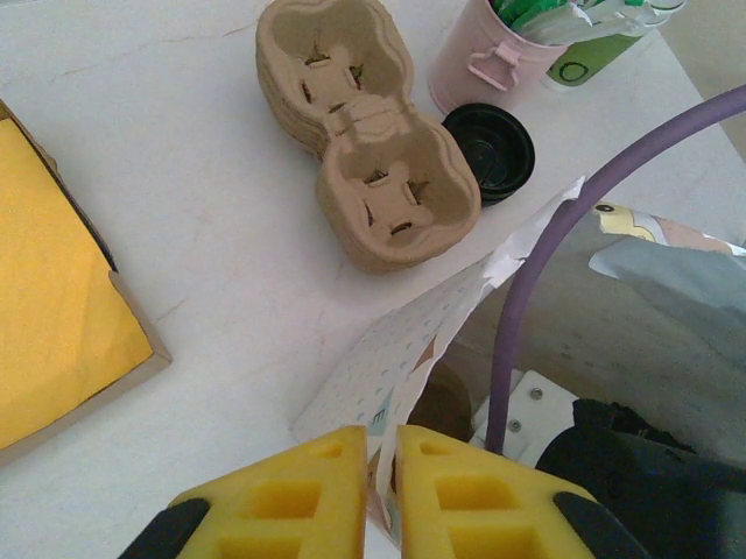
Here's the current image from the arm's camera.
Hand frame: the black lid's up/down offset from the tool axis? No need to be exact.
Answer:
up 1 mm
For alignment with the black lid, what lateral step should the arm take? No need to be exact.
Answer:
right 108 mm
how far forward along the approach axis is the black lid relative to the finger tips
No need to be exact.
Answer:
364 mm
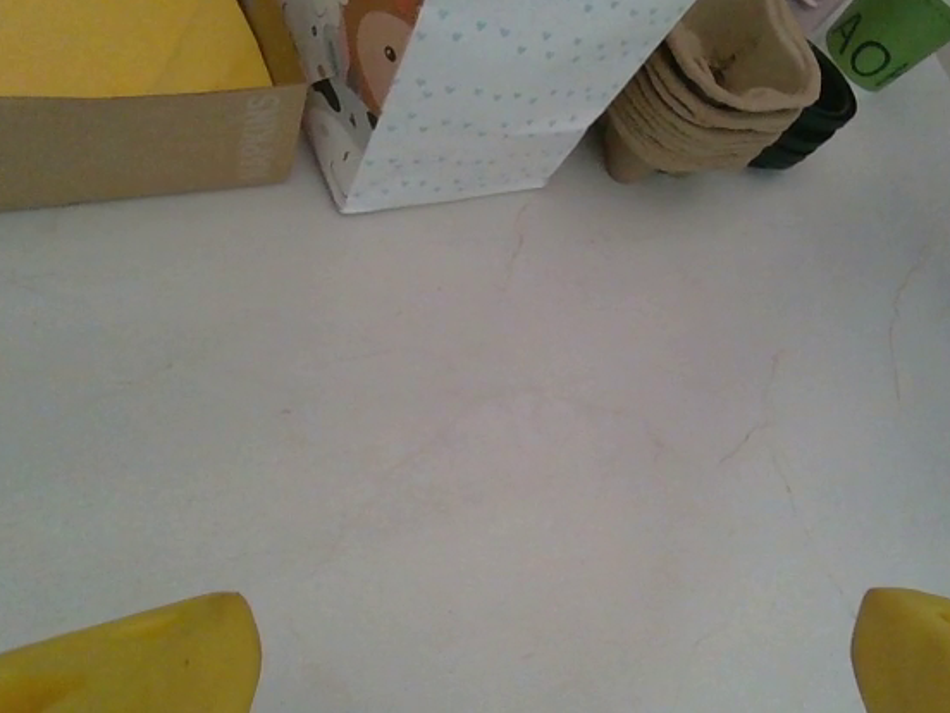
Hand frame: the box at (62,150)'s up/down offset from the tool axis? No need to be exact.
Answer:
up 43 mm
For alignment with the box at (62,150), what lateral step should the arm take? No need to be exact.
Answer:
left 158 mm
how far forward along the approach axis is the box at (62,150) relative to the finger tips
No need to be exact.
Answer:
156 mm
